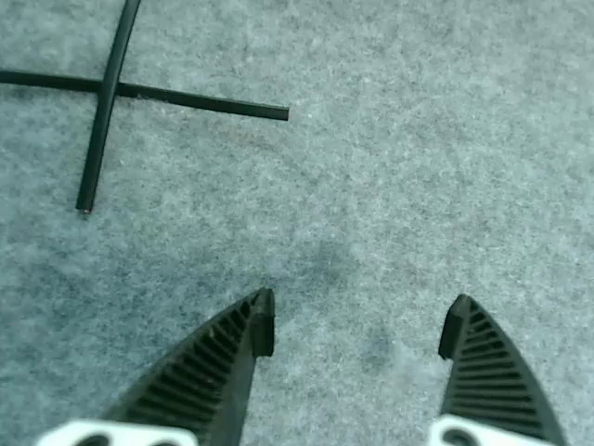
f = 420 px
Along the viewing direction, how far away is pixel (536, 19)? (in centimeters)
22.6 cm.
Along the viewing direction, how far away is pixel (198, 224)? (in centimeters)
15.4 cm.
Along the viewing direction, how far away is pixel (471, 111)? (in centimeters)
19.7 cm.
